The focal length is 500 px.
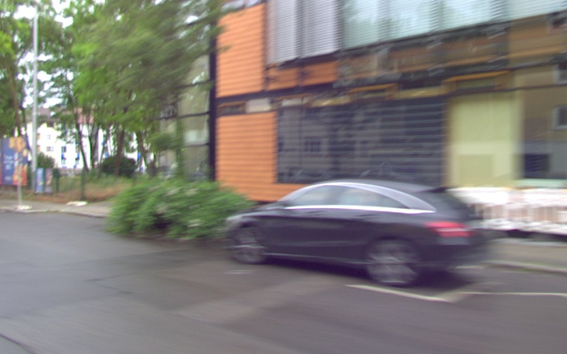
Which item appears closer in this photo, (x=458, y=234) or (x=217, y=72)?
(x=458, y=234)

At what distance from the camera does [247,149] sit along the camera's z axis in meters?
15.7

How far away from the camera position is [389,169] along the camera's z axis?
1218 cm

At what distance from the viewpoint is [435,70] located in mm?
11212

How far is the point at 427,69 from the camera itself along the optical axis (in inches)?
448

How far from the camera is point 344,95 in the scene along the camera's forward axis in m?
13.1

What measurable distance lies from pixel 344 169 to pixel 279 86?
335 cm

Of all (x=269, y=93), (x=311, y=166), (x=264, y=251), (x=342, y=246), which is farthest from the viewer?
(x=269, y=93)

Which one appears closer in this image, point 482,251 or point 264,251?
point 482,251

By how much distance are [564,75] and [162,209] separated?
8889 mm

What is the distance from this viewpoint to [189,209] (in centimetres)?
1109

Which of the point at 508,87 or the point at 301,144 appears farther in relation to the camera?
the point at 301,144

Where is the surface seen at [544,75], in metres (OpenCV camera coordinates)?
(5.23, -1.99, 9.77)

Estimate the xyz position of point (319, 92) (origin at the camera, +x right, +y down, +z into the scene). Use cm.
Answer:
(102, -225, 1364)

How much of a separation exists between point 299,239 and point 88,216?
53.7ft

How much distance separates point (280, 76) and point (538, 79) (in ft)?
23.9

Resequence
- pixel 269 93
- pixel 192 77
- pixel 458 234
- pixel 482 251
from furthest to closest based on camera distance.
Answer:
pixel 269 93
pixel 192 77
pixel 482 251
pixel 458 234

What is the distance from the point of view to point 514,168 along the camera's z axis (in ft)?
34.2

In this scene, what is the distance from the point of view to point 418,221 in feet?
20.9

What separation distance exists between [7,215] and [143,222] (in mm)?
14486

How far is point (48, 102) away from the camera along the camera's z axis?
112 feet

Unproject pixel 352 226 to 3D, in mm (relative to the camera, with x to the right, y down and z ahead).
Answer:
(972, 678, 7013)

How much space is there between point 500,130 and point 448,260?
5681 mm
